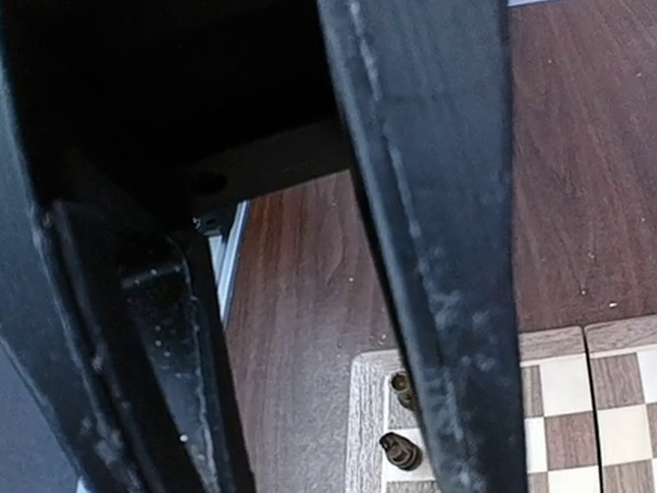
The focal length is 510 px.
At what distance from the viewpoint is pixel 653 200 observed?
1.020 ft

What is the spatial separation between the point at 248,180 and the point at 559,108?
37.4 cm

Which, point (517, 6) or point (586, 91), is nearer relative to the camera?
point (586, 91)

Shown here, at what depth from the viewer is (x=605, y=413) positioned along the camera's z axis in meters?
0.23

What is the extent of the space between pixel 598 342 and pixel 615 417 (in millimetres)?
45

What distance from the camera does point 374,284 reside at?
366mm

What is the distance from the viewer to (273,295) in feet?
1.30

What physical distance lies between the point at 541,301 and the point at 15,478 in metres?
0.49

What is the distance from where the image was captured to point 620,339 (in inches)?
9.84

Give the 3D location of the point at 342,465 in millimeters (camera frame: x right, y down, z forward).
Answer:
(8, 138, 301)

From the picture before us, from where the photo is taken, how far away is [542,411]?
248mm

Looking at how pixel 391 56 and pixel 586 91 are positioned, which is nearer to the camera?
pixel 391 56

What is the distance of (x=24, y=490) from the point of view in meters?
0.38

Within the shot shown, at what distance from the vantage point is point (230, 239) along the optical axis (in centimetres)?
45.0

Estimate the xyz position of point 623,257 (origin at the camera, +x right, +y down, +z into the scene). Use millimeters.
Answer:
(197, 6, 300)

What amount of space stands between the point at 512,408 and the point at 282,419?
0.32m

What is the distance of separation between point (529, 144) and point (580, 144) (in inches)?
1.64

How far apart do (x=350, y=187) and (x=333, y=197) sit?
0.65 inches

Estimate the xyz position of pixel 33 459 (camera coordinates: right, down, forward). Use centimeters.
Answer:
(-28.4, 19.9, 39.9)

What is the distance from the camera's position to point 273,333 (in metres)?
0.38

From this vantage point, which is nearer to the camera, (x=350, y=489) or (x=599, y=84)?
(x=350, y=489)

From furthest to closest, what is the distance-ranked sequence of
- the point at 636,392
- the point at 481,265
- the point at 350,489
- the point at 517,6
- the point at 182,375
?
the point at 517,6 → the point at 350,489 → the point at 636,392 → the point at 182,375 → the point at 481,265

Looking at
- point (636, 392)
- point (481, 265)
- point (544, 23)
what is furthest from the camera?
point (544, 23)
